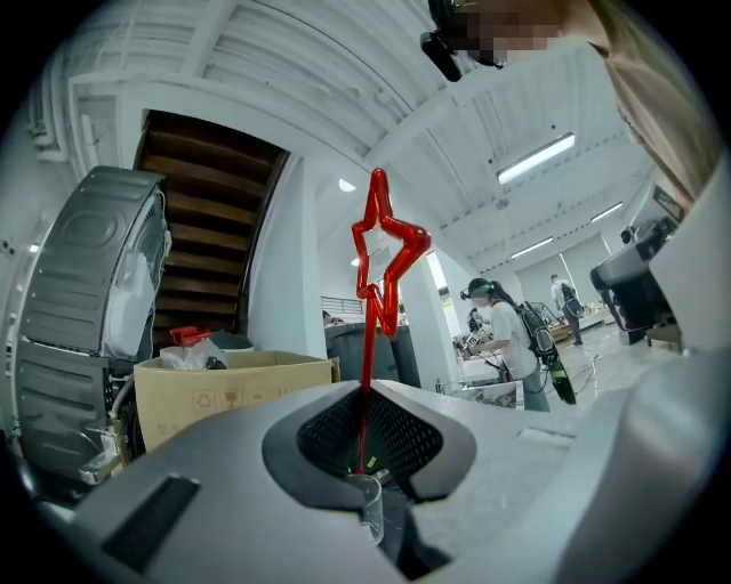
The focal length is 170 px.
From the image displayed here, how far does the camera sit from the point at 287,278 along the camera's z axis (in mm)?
983

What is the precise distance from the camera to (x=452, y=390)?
95.5cm

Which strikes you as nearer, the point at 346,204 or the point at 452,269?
the point at 346,204

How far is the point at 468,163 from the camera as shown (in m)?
1.621

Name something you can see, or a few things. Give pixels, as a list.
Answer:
- star stick (383, 245)

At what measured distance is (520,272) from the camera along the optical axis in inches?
175.93

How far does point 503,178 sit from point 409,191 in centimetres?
113.8

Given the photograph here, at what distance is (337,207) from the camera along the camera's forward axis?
464.0 centimetres

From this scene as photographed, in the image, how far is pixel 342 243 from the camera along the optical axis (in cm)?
649.6

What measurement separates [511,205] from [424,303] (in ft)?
9.688

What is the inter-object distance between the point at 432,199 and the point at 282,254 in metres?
2.121

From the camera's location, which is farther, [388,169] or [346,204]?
[346,204]

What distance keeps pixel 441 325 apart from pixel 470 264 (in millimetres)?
3916

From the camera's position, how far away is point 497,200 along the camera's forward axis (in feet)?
6.260

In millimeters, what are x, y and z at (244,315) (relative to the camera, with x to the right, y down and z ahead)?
(-1621, 289, 2046)

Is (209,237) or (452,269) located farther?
(452,269)

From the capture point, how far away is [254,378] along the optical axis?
13.35 inches

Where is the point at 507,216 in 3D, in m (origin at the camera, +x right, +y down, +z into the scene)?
(2.744, -1.510, 2.623)
